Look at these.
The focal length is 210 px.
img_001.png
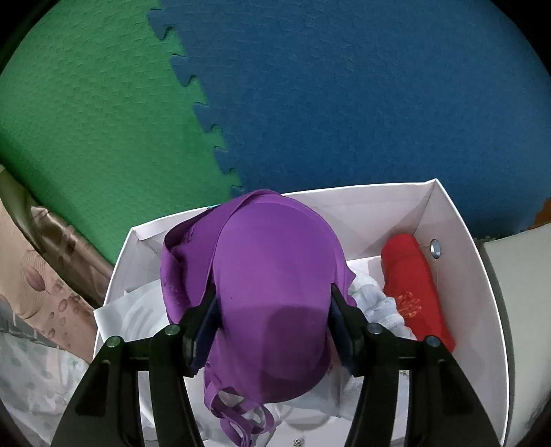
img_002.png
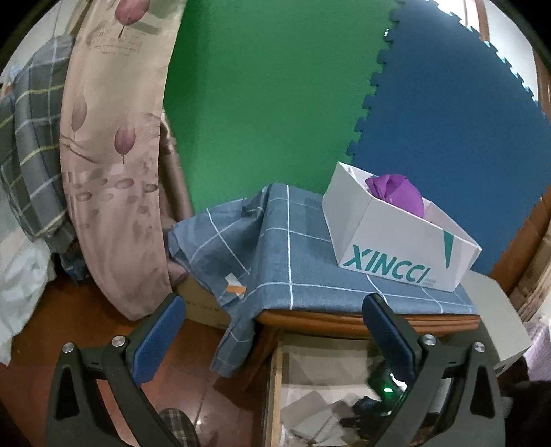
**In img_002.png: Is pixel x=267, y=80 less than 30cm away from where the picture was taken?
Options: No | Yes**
No

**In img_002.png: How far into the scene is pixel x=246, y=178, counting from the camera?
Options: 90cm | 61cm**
61cm

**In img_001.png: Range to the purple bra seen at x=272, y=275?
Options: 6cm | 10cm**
10cm

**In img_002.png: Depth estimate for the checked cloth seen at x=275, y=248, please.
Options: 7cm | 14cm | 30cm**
30cm

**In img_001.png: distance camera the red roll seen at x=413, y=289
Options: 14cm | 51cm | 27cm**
14cm

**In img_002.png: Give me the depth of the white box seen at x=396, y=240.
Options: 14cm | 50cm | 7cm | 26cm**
26cm

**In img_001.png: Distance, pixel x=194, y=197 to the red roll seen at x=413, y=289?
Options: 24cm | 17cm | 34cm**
34cm

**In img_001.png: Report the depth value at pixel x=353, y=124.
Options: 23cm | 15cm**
23cm

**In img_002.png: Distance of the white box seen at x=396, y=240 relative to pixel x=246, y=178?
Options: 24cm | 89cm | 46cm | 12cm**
46cm

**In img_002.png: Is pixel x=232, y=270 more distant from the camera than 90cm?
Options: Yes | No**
No

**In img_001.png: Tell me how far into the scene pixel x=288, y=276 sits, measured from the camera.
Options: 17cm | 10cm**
10cm

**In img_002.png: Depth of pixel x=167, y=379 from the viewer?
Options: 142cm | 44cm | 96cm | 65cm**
44cm

